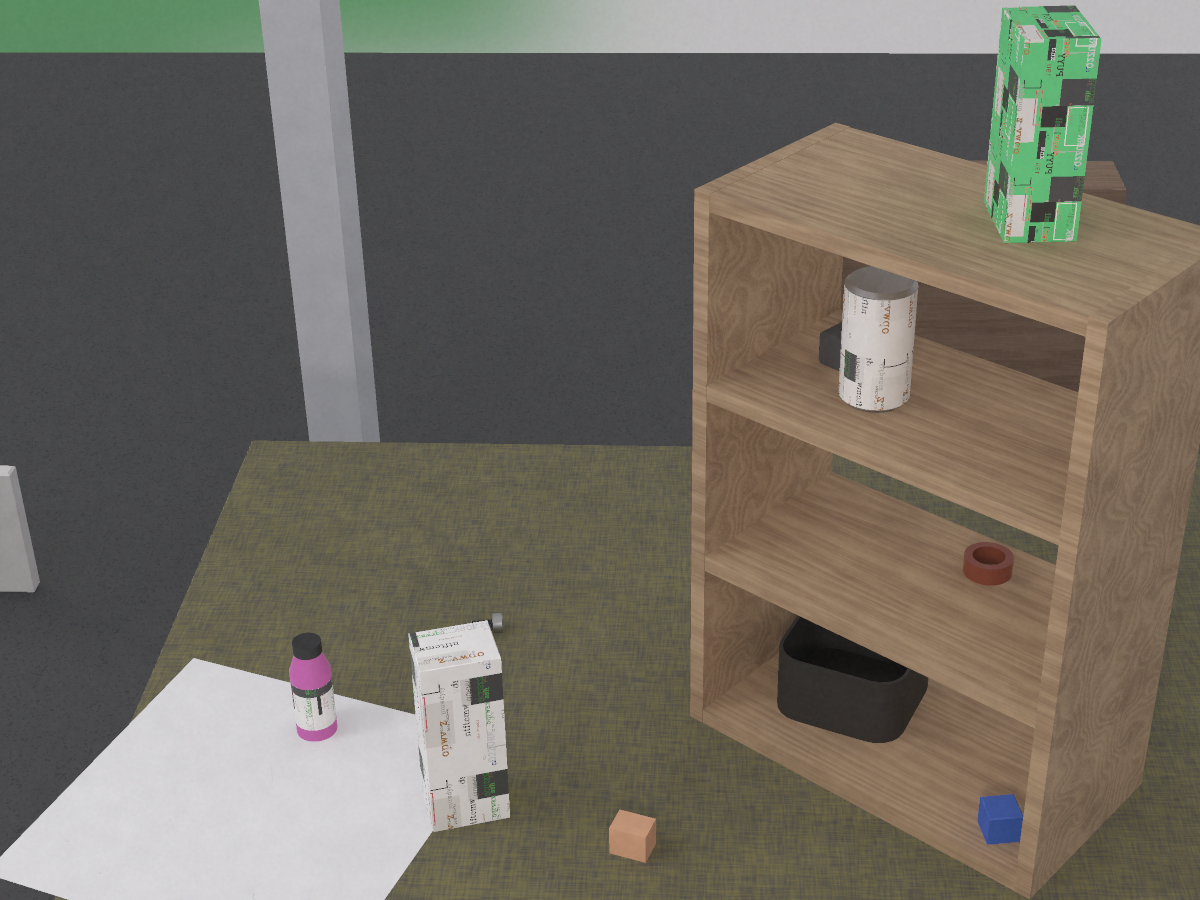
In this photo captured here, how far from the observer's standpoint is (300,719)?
1.94 meters

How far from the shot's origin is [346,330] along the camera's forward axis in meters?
3.40

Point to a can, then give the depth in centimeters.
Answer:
[877, 339], 166.3 centimeters

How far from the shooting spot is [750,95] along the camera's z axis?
18.748 feet

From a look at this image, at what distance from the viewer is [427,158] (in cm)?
531.8

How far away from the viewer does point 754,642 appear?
1.99 meters

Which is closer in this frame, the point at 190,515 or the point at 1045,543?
the point at 1045,543

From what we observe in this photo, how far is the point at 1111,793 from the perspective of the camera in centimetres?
180.9

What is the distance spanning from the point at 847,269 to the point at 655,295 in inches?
48.83

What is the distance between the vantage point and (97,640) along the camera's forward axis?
10.985 ft

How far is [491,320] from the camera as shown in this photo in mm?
4423

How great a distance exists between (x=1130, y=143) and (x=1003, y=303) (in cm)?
408.8

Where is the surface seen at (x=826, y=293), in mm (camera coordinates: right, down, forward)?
(228, -158, 1862)

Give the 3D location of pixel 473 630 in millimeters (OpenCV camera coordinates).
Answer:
(-122, 174, 1779)

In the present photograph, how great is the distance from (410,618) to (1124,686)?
0.82 meters

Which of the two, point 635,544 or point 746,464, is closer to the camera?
point 746,464

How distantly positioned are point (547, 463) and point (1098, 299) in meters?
1.08

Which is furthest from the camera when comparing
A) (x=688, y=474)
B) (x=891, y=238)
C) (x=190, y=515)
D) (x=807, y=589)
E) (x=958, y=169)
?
(x=190, y=515)
